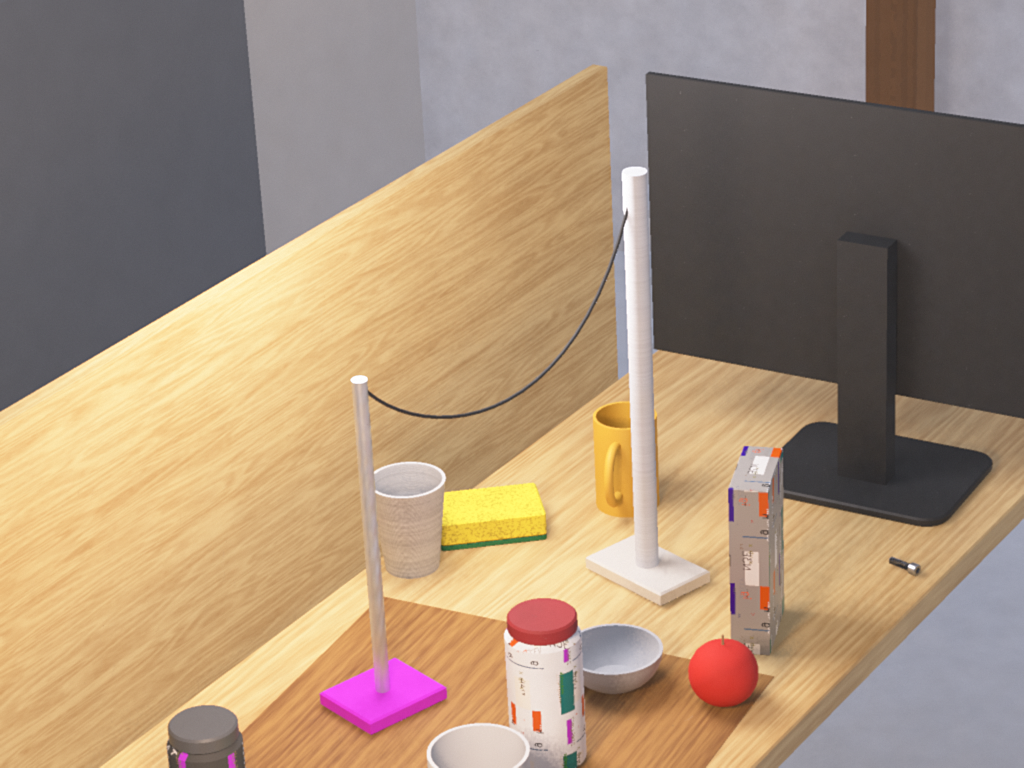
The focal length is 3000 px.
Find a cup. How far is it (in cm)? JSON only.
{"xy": [410, 517], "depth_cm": 299.3}
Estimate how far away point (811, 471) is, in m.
3.182
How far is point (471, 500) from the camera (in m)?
3.112
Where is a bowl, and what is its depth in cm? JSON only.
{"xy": [619, 657], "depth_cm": 285.6}
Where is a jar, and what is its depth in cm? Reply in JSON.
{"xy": [546, 681], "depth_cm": 264.2}
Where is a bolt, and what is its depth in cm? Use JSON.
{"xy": [907, 566], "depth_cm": 299.1}
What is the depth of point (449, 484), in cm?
346.7
